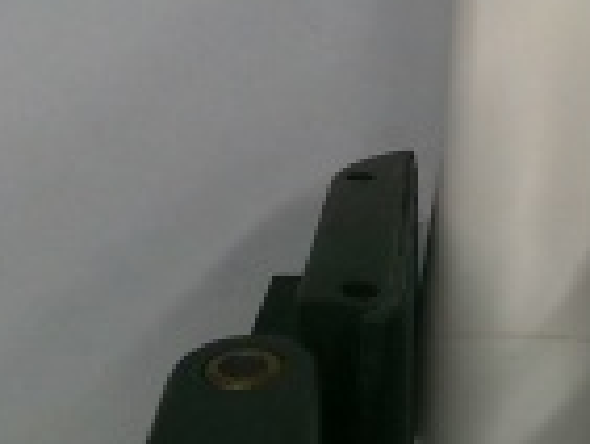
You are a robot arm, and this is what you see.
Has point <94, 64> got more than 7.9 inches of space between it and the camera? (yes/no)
no
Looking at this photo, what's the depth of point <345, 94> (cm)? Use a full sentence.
The depth of point <345, 94> is 12.0 centimetres.
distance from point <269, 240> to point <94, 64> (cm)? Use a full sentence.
Measured in 3D, the distance from point <269, 240> to point <94, 64> is 3.4 centimetres.
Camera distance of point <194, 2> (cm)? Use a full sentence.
The distance between the lens and point <194, 2> is 12.6 centimetres.
